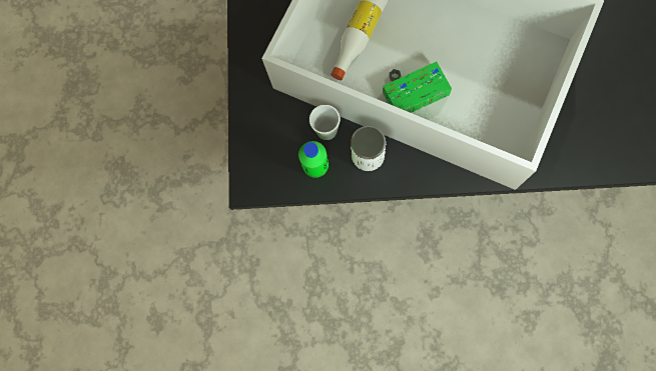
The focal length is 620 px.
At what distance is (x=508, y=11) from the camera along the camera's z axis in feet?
4.751

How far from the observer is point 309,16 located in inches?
57.22

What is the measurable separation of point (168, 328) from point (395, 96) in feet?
3.793

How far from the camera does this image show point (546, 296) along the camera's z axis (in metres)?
2.006

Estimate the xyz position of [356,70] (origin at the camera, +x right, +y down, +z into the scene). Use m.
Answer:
(0.066, -0.272, 1.461)

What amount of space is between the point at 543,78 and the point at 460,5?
0.263 m

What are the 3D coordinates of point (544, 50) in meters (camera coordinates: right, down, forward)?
(0.503, -0.315, 1.445)

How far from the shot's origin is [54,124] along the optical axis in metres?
2.236

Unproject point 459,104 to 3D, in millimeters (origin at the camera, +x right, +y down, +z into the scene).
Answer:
(301, -187, 1427)

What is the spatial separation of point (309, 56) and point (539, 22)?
539 millimetres

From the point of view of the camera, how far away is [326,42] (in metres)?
1.481

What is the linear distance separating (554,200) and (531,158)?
901 mm

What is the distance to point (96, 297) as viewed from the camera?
208.8cm

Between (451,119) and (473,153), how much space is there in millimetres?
168

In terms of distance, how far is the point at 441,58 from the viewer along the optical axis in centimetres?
145.5

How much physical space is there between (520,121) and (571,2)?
274 mm

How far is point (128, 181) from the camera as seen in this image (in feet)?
7.125

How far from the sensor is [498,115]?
141.6 centimetres
